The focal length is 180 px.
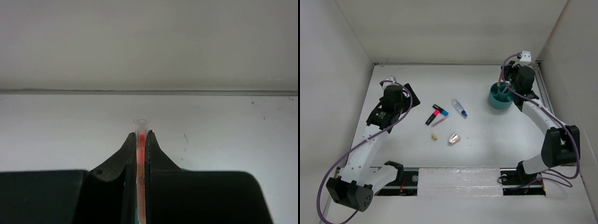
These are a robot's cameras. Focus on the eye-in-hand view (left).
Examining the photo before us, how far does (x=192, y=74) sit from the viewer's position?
1.495 feet

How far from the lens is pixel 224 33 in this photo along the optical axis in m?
0.352

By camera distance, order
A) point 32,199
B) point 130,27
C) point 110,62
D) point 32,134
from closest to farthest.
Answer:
point 32,199, point 130,27, point 110,62, point 32,134

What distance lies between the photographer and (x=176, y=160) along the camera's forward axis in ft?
1.258

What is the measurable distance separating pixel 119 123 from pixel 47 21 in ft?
0.909

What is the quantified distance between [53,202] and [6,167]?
55.7 cm

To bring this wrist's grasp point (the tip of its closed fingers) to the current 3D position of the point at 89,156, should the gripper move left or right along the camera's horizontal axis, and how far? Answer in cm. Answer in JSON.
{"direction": "left", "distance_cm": 13.5}

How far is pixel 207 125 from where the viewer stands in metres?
0.417

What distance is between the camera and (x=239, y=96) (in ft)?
1.461

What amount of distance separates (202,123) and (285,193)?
19.5 cm

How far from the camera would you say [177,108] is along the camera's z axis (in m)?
0.460

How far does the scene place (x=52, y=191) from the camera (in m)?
0.032

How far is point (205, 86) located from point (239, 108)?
102 mm

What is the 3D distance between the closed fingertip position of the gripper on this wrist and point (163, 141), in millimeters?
271

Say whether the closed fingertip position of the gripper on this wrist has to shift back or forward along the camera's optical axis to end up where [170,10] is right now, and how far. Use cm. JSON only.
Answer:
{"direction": "forward", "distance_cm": 18.4}

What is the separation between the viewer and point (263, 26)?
32.9 centimetres

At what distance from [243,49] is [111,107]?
34.4cm

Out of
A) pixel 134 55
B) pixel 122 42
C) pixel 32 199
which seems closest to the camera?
pixel 32 199

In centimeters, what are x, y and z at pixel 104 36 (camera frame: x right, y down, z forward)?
(-10.0, -16.9, 40.6)

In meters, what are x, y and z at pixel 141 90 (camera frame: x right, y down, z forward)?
(-0.023, -0.065, 0.531)

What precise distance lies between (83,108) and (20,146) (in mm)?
188

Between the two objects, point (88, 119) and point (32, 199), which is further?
point (88, 119)

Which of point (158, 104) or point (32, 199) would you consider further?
point (158, 104)

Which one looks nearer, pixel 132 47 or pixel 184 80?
pixel 132 47

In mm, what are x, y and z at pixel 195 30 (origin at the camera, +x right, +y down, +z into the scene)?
(89, -162, 357)

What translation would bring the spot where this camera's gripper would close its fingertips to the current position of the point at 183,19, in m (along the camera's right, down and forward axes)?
(0.069, -0.195, 0.195)

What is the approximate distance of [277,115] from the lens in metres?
0.398
